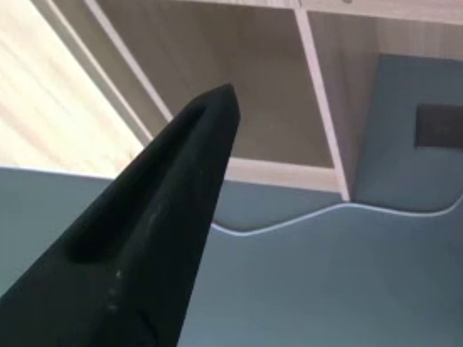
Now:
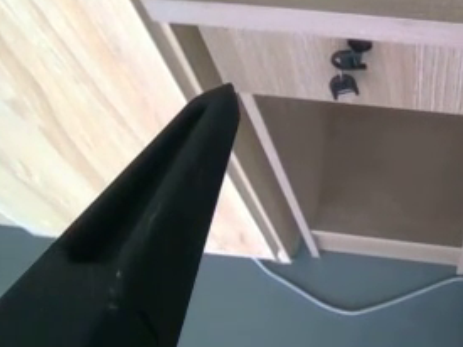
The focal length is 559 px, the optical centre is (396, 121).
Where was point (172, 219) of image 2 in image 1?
on the gripper
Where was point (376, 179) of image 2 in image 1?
[266, 110]
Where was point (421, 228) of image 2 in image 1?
[303, 152]
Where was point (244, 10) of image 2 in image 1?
out of view
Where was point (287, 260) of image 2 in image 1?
hidden
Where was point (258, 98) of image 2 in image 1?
out of view
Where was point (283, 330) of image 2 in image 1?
hidden
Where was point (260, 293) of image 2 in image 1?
hidden
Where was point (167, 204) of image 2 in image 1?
on the gripper
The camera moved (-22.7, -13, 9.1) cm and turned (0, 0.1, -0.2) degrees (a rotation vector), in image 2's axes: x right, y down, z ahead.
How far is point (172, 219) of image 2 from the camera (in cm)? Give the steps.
Same point in image 1: it moves with the camera, so can't triangulate
Estimated depth: about 9.7 cm
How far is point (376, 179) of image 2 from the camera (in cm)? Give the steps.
Same point in image 1: (266, 110)
Lens distortion: small
With the camera's turn undone = (266, 110) rotated by (0, -0.1, 0.2) degrees = (265, 110)
Parallax in x = 265 - 376 = -111 px
Pixels from centre = 265 - 396 = -131 px
Depth = (focal length * move right - pixels from centre * move ahead) / parallax = (559 * (-22.7) - (-131) * 9.1) / (-111) = (-12689.3 - (-1192.1)) / (-111) = -11497.2 / (-111) = 103.6 cm
